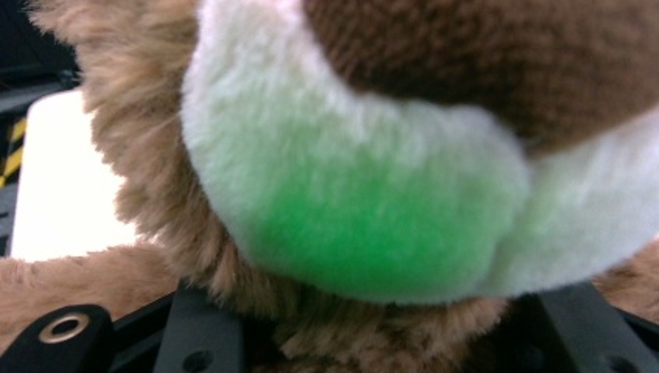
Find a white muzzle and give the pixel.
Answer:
(350, 173)

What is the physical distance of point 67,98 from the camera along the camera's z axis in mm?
369

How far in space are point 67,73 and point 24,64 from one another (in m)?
0.13

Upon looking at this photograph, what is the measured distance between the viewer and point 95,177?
0.30m

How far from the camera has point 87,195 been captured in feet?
0.94

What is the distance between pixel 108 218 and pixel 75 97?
186 mm

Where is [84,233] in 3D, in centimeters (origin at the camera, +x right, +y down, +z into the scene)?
(-19.3, 3.7, 26.5)

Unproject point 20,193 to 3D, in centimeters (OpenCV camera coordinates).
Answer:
(-26.4, 0.6, 28.7)

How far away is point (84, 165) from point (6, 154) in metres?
1.20

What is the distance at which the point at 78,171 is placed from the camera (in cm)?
30.4

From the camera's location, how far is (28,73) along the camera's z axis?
1.33 metres

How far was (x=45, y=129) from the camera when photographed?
337mm

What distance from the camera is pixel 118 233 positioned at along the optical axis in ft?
0.87

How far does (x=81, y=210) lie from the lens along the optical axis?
10.94 inches
